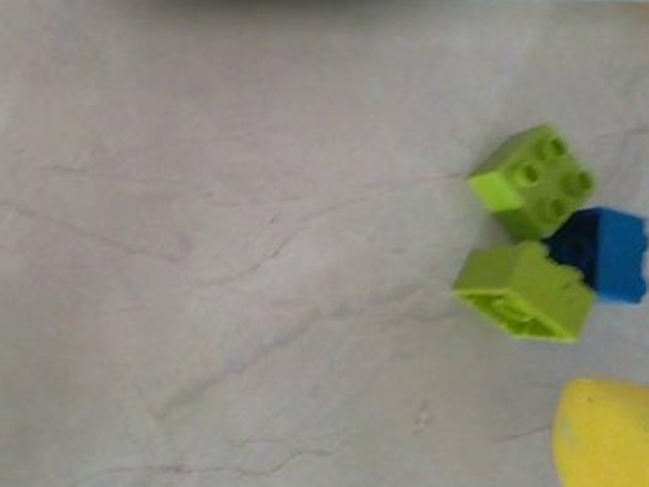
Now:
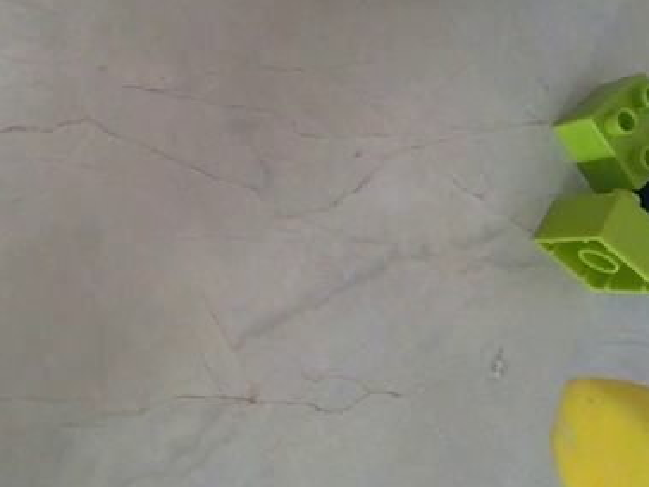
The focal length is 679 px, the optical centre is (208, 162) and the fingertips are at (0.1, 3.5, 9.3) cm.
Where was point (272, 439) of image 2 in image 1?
out of view
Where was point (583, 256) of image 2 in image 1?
[498, 307]
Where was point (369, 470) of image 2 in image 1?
out of view
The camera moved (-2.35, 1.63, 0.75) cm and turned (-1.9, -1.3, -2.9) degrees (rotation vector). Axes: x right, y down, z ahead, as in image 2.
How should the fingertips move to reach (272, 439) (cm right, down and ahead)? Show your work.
Match in image 1: out of view, so can't triangulate
Estimated depth ≈ 21.4 cm
Right of the camera = (x - centre x) × depth / focal length = (272 - 208) × 21.4 / 679 = 2.0 cm
Down from the camera = (y - centre y) × depth / focal length = (439 - 162) × 21.4 / 679 = 8.7 cm
Offset = (right, down, depth) - fingertips = (2.0, 8.7, 21.4) - (0.1, 3.5, 9.3) = (1.9, 5.2, 12.1) cm
Would the fingertips close on that exact spot? no
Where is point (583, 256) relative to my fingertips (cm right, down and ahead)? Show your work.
Match in image 1: (498, 307)
Lens distortion: small
Corrected for the turn = (498, 307) rotated by (1.9, 1.3, 2.9) degrees = (507, 300)
Disparity in x = 507 - 583 = -76 px
Pixels from centre = 507 - 208 = 299 px
Depth = (focal length × move right - pixels from centre × move ahead) / disparity = (679 × (-2.35) - 299 × 0.75) / (-76) = (-1595.65 - 224.25) / (-76) = -1819.9 / (-76) = 23.9 cm
Right of the camera = (x - centre x) × depth / focal length = (583 - 208) × 23.9 / 679 = 13.2 cm
Down from the camera = (y - centre y) × depth / focal length = (256 - 162) × 23.9 / 679 = 3.3 cm
Offset = (right, down, depth) - fingertips = (13.2, 3.3, 23.9) - (0.1, 3.5, 9.3) = (13.1, -0.2, 14.6) cm
Would the fingertips close on that exact spot? no
